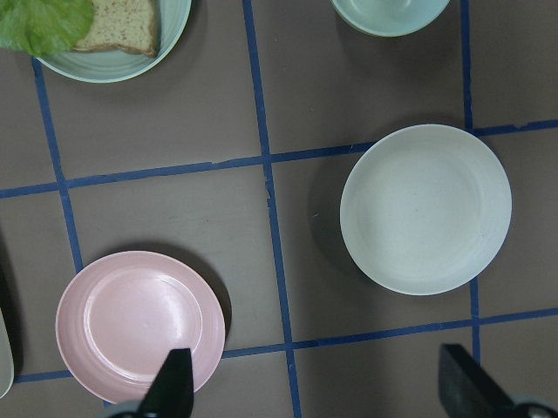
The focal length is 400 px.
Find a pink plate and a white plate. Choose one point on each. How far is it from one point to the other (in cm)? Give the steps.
Pink plate: pixel (136, 305), depth: about 50.2 cm
White plate: pixel (427, 198), depth: about 48.8 cm
Gap in the image plane: about 38.0 cm
Depth gap = 50.2 - 48.8 = 1.4 cm
Straight-line distance = sqrt(gap in the image plane^2 + depth gap^2) = sqrt(38.0^2 + 1.4^2) = 38.0 cm
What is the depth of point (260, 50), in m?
0.460
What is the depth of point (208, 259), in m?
0.500
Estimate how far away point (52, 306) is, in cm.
50.4
